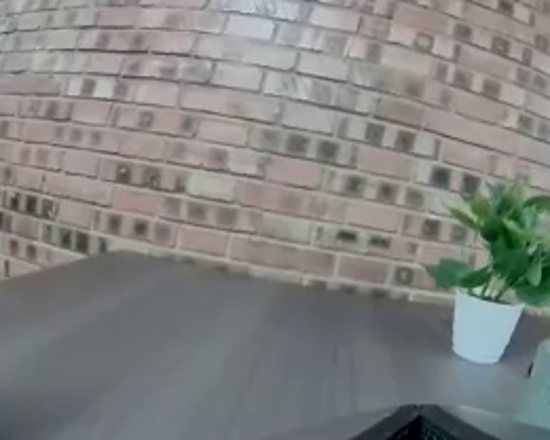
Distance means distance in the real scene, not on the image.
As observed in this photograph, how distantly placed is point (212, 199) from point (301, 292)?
28.0 cm

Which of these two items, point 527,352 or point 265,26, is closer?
point 527,352

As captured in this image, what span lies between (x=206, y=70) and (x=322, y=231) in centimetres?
44.4

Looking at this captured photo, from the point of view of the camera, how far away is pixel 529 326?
0.51 meters

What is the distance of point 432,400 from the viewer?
10.97 inches

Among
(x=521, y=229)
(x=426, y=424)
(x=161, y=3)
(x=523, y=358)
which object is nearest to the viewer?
(x=426, y=424)

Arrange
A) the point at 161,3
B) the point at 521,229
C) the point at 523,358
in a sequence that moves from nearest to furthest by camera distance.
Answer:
1. the point at 521,229
2. the point at 523,358
3. the point at 161,3

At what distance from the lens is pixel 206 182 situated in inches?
29.33

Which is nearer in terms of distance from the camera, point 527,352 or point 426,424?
point 426,424

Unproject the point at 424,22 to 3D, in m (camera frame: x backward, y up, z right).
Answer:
(-0.626, 0.472, 0.300)

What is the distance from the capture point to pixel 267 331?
1.476 feet

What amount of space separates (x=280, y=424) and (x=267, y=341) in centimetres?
16.3

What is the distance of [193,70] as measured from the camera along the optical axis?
743mm

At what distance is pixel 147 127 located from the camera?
0.77 metres

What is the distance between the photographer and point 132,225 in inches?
31.09

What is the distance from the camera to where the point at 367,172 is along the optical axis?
67.0 cm

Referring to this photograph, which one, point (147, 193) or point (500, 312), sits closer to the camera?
point (500, 312)

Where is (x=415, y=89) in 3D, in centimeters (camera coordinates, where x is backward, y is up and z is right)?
(-63.8, 29.8, 28.7)

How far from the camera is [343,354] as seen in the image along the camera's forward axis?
391mm

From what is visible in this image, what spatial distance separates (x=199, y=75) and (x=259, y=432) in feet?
2.34

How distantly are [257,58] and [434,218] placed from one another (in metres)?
0.53

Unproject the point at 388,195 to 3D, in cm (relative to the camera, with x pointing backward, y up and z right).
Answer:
(-66.2, 5.5, 23.6)

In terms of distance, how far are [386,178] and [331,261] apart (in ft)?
0.71
